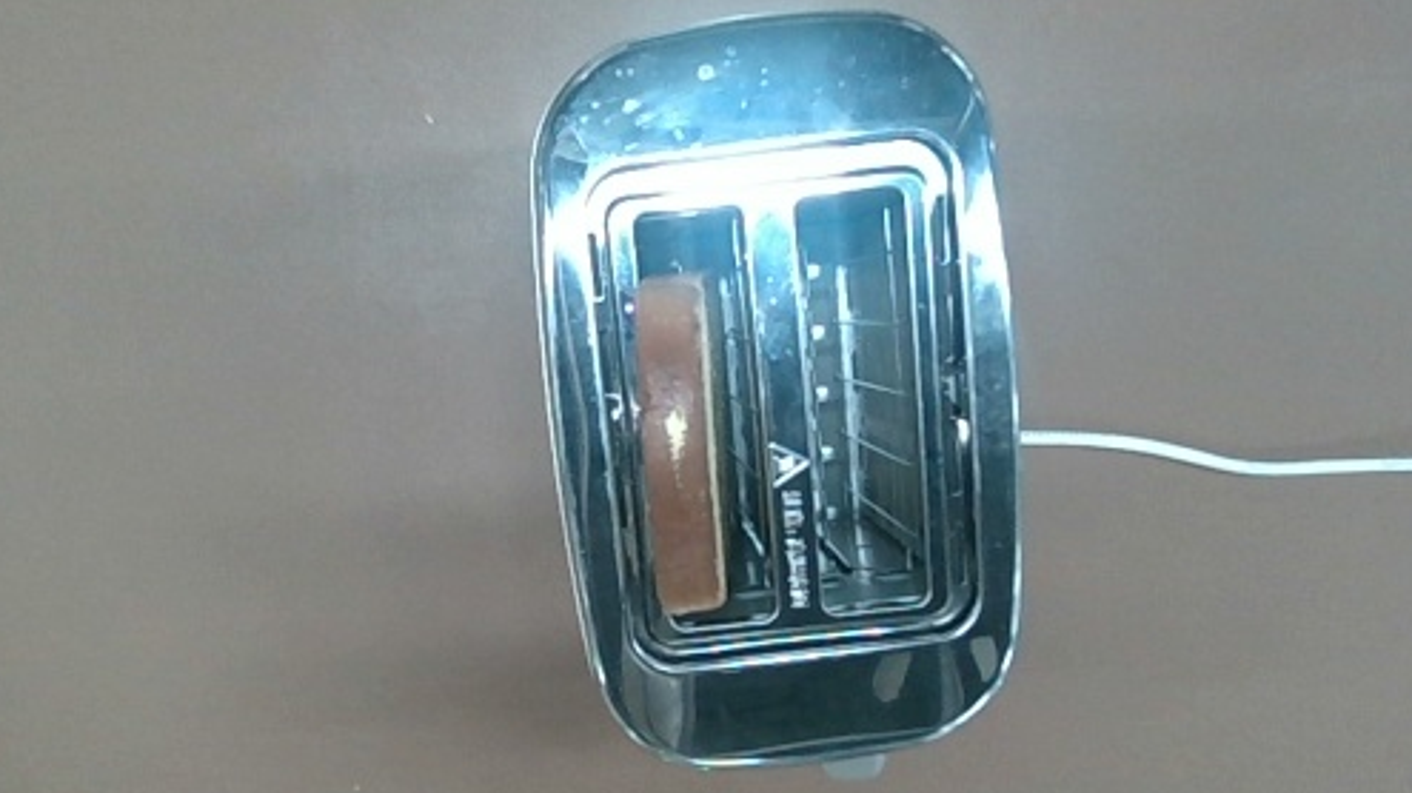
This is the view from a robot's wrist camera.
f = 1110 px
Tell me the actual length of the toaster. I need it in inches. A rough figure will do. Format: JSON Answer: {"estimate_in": 10}
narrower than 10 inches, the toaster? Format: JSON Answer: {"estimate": true}
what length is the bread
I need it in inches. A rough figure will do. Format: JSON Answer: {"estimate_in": 4}
